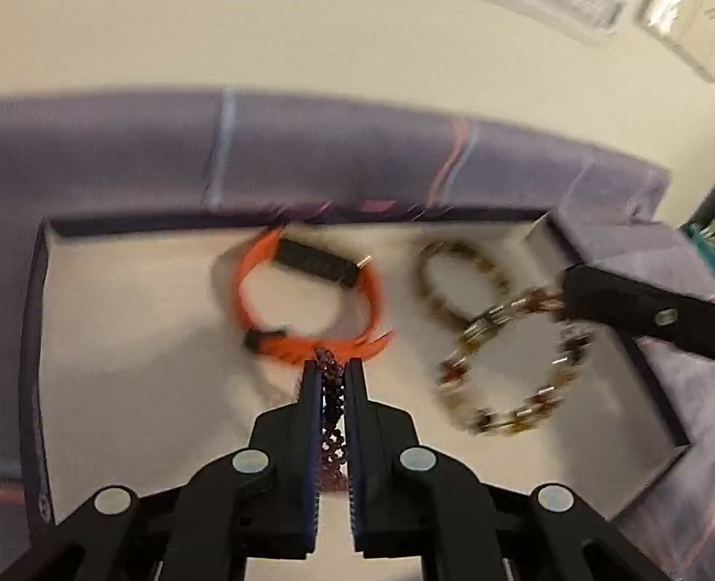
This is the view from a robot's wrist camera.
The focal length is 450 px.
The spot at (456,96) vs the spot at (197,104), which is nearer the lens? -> The spot at (197,104)
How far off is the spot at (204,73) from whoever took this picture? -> Approx. 21.6 centimetres
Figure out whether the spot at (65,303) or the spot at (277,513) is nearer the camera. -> The spot at (277,513)
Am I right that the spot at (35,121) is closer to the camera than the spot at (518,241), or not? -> Yes
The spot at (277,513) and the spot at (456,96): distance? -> Approx. 30.1 centimetres
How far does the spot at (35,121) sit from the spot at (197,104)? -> Approx. 9.0 centimetres
